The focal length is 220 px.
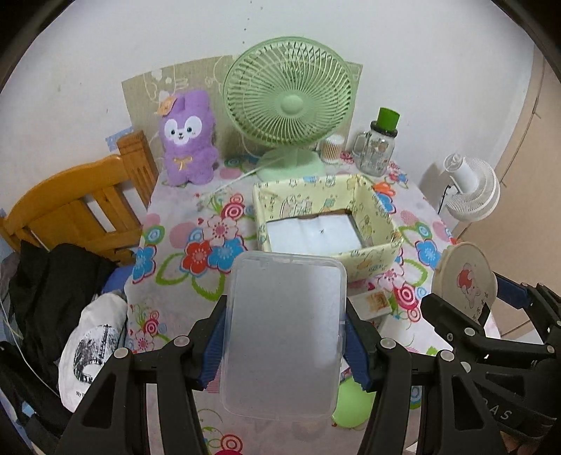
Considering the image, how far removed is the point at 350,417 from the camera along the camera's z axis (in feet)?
0.69

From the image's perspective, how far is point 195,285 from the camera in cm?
32.7

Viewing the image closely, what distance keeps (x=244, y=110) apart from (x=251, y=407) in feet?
1.18

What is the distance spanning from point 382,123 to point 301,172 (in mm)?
239

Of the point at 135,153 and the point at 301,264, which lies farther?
the point at 135,153

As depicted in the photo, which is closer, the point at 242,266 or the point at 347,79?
the point at 242,266

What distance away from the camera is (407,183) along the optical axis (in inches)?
20.83

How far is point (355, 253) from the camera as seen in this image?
0.846 feet

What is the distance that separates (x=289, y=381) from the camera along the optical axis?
82 mm

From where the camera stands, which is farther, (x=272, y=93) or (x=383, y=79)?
(x=383, y=79)

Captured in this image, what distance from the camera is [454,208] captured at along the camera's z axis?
0.65 m

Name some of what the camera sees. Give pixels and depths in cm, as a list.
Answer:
- frosted plastic lid (286, 332): 9.1 cm

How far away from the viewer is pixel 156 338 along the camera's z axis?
0.27 meters

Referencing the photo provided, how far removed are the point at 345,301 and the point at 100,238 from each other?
0.87m

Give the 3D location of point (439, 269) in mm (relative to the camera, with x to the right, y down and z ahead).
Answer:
(105, 17, 116)

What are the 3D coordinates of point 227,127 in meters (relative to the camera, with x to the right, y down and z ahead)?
(-0.142, -0.299, 0.481)

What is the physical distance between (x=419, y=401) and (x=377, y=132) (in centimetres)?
55.9

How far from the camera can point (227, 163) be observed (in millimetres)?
532
